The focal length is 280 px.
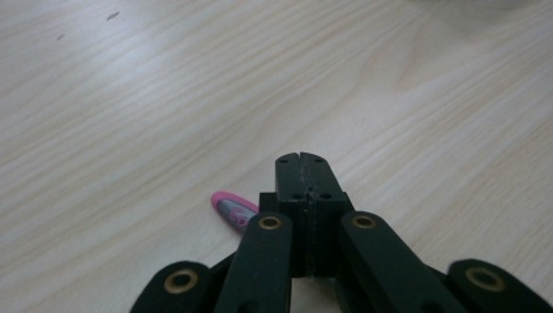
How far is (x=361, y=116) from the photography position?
0.135 m

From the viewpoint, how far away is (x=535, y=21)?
0.158 m

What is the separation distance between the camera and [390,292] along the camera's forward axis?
0.163 feet

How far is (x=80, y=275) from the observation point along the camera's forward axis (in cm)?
10.7

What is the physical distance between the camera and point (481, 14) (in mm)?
163

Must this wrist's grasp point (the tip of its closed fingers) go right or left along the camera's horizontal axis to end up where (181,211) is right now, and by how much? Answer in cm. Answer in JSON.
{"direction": "left", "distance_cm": 4.9}

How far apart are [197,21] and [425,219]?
0.163 meters

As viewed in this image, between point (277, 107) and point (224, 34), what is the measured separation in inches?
2.43

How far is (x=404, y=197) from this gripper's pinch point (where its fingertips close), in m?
0.044

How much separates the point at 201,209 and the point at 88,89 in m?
0.097

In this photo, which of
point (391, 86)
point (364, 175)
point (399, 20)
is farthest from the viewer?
point (399, 20)

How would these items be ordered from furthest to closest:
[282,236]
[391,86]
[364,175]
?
[391,86] → [364,175] → [282,236]

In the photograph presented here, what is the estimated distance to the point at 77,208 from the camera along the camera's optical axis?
12.0cm

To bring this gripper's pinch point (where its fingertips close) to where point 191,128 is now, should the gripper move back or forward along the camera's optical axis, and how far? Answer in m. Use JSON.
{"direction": "forward", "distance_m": 0.022}

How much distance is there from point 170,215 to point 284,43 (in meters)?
0.109

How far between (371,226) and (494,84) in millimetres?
123

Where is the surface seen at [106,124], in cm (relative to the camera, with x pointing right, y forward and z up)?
(-8.4, 13.9, 1.6)

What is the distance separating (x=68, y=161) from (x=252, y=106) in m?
0.090

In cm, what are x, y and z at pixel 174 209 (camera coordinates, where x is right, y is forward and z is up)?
(-4.3, 11.8, -2.2)

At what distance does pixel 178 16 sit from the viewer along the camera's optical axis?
17.5cm

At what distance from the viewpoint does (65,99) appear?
14.8cm

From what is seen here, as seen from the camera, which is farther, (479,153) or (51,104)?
(51,104)

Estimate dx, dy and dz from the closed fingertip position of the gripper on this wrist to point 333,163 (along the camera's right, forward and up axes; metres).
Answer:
(0.015, 0.011, 0.004)

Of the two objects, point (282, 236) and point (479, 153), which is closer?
point (282, 236)

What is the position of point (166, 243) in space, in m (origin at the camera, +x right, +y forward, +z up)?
(-0.044, 0.112, -0.034)

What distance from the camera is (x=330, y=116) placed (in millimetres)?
135

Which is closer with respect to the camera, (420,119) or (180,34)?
(420,119)
